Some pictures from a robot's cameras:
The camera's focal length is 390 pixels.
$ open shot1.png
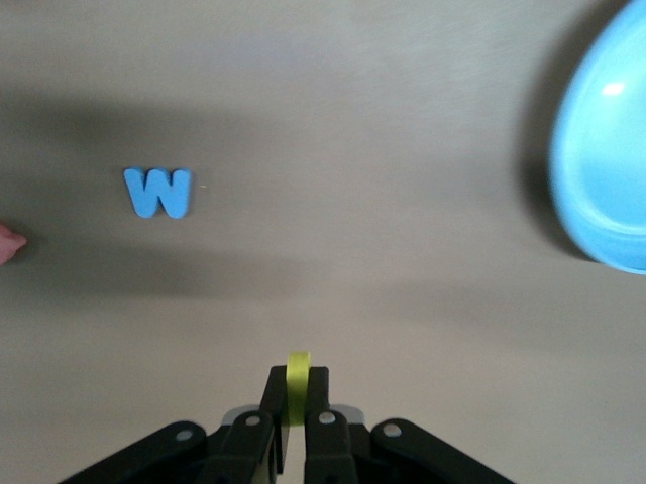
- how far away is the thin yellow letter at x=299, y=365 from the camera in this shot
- Approximately 0.154 m.
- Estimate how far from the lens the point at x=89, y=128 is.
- Approximately 0.230 m.
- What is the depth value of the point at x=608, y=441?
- Approximately 0.371 m.
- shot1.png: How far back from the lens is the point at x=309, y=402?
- Approximately 0.129 m.
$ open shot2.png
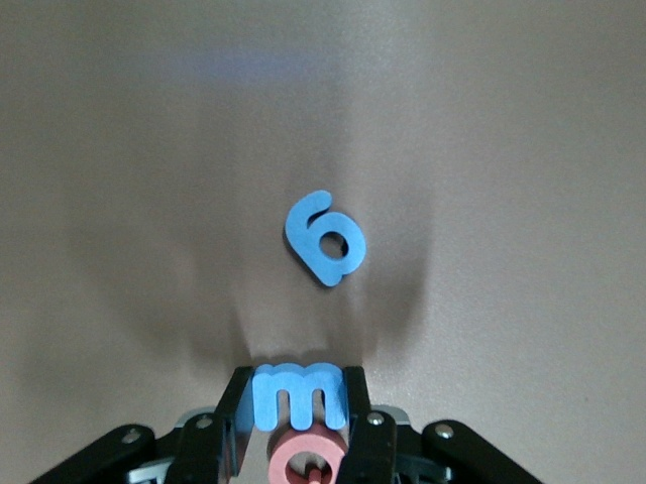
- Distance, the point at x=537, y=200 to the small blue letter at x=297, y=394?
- Approximately 0.122 m.
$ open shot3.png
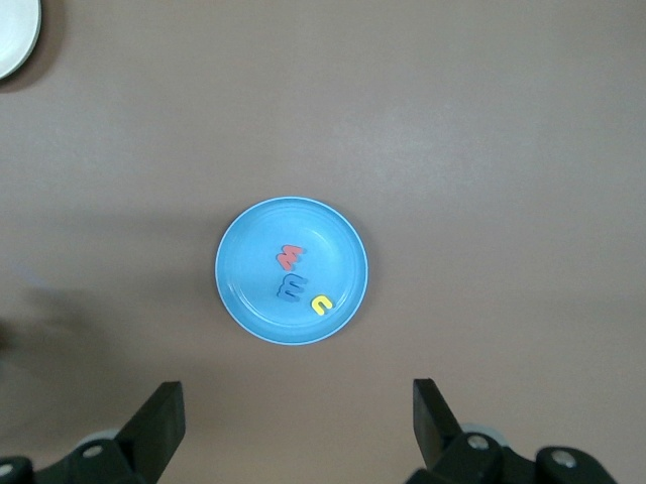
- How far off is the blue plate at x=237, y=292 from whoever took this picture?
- Approximately 0.525 m.
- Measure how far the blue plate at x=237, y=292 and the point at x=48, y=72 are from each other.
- Approximately 0.373 m.
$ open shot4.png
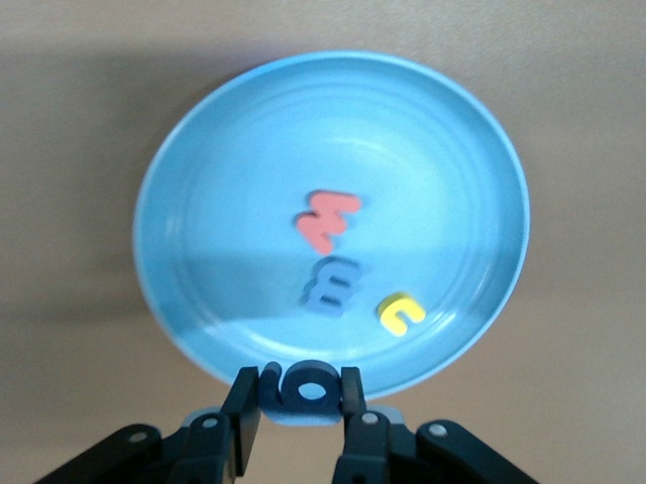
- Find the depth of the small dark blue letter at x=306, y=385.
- Approximately 0.149 m.
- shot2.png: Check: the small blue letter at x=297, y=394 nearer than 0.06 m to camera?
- Nope.
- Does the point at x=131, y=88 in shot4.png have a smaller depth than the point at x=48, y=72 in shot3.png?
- Yep.
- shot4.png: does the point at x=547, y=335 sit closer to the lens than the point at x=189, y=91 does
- Nope.
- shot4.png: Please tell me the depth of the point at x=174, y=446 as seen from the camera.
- Approximately 0.112 m.
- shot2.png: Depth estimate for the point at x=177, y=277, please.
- Approximately 0.154 m.
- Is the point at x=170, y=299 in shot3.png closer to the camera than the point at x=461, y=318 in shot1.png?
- Nope.
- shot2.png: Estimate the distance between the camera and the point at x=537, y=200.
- Approximately 0.155 m.
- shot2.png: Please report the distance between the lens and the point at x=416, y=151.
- Approximately 0.152 m.
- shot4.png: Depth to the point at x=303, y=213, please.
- Approximately 0.206 m.
